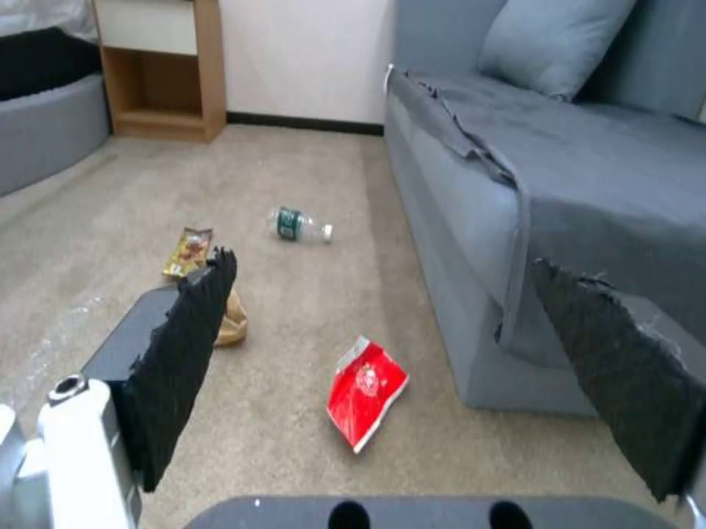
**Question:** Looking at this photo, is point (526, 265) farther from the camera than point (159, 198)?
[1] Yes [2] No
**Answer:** [2] No

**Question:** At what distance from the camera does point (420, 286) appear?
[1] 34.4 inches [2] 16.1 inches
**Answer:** [1] 34.4 inches

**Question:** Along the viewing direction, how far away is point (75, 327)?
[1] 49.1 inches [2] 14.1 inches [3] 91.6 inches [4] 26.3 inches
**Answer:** [4] 26.3 inches

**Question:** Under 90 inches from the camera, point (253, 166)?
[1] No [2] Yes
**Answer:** [2] Yes

